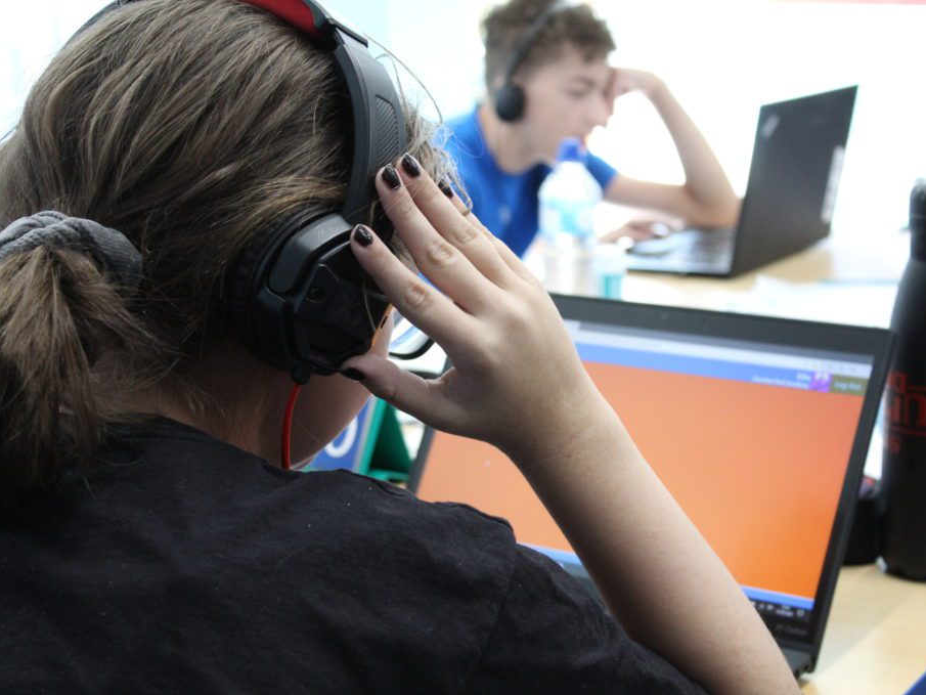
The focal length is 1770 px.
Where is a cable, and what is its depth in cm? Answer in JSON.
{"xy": [289, 422], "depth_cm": 104.5}
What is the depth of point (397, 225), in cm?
100.2
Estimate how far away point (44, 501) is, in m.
0.940
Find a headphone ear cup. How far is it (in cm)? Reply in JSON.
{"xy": [252, 286], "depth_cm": 96.9}
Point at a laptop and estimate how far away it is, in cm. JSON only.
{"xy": [714, 446], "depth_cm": 127.8}
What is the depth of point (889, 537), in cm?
132.5
